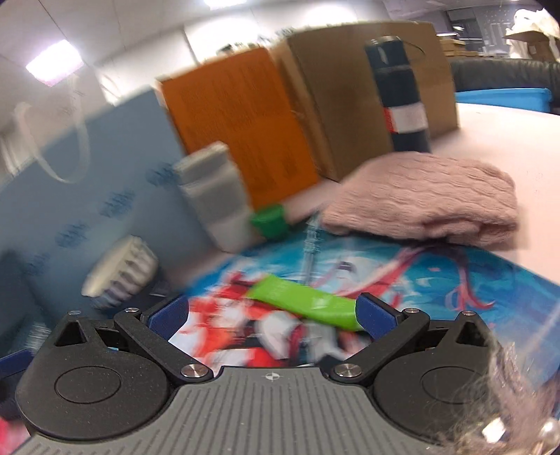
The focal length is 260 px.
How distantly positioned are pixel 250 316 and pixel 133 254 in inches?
6.10

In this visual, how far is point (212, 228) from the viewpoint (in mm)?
353

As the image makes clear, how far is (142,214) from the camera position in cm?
34.8

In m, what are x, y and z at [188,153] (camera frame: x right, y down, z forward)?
(-0.132, -0.127, 0.389)

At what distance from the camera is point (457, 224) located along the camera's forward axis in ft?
0.64

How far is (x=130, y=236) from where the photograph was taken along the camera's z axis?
0.33m

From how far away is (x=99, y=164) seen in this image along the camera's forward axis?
11.78 inches

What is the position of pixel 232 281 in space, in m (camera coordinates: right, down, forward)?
(-0.047, 0.058, 0.312)

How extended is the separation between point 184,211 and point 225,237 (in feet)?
0.27

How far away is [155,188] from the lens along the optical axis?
34.9 cm

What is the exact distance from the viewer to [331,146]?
412mm

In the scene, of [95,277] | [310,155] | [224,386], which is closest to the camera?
[224,386]

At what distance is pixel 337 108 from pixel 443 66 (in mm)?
337

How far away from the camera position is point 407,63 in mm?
272

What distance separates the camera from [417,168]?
0.858ft

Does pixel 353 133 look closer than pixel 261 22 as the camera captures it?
Yes

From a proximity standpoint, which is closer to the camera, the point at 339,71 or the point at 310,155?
the point at 339,71

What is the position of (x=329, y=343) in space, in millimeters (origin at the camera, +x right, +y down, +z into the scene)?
(45, 86, 187)

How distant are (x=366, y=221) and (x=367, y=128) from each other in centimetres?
23.3

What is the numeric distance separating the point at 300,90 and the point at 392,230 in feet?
0.92

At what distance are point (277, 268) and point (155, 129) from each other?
0.26m

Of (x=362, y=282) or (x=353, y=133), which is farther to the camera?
(x=353, y=133)

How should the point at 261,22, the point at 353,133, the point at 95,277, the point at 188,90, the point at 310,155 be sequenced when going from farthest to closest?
the point at 261,22
the point at 310,155
the point at 353,133
the point at 188,90
the point at 95,277
